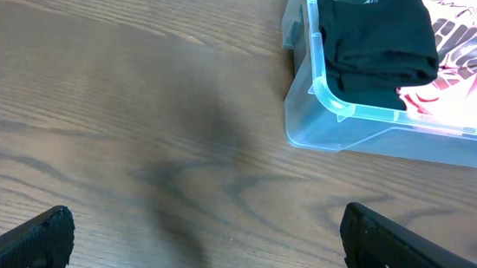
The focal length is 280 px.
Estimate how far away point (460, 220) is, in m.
0.35
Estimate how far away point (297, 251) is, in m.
0.32
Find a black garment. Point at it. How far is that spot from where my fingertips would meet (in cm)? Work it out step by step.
Where the fingertips would meet: pixel (199, 219), depth ≈ 9.5 cm
Black garment: pixel (382, 57), depth ≈ 28.1 cm
Ahead = object depth − fingertip depth = 28.1 − 9.5 = 18.6 cm
Right of the fingertips ≈ 18.1 cm
Down from the fingertips ≈ -9.6 cm
Total distance = √(ahead² + right² + down²) = √(18.6² + 18.1² + (-9.6)²) = 27.7 cm
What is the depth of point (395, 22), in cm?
28.8
